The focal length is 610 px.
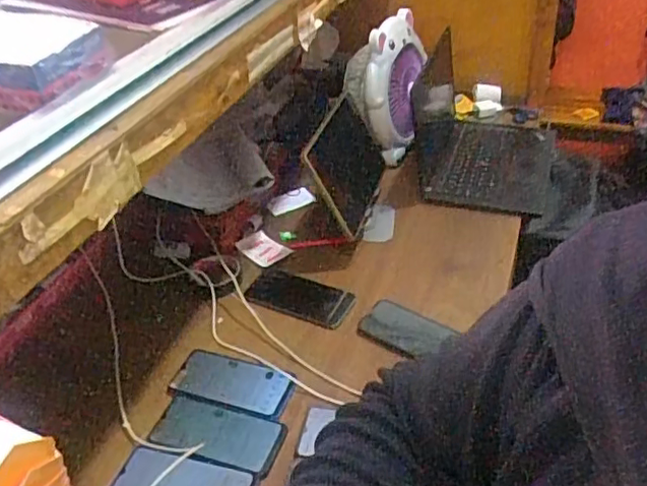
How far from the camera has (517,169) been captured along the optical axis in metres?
1.141

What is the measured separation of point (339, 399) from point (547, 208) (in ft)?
1.754

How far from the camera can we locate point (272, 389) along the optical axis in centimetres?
80.0

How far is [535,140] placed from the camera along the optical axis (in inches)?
47.63

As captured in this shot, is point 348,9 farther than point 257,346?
Yes

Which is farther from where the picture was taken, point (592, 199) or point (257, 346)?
point (592, 199)

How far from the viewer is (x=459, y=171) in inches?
43.86

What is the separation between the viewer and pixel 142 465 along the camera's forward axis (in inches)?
28.95

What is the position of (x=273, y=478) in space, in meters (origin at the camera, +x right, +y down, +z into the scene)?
(-0.057, 0.271, 0.715)

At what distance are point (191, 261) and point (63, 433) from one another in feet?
1.065

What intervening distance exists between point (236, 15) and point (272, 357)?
0.465m

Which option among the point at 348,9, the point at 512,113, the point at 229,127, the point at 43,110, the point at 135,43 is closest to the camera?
the point at 43,110

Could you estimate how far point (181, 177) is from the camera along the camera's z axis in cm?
94.4

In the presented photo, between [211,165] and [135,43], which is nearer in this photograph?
[135,43]

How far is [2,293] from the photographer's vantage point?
0.485 m

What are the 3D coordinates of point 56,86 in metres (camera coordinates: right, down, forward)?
(-0.249, -0.146, 0.596)

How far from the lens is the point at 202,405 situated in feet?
2.633

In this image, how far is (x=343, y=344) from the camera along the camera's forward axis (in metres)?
0.865

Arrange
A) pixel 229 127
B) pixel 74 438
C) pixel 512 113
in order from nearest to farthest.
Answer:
1. pixel 74 438
2. pixel 229 127
3. pixel 512 113

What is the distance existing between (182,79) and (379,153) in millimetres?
551

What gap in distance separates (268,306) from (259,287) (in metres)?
0.040

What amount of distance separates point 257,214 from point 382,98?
0.314 meters

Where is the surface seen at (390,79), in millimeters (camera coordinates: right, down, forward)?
(124, -300, 1120)
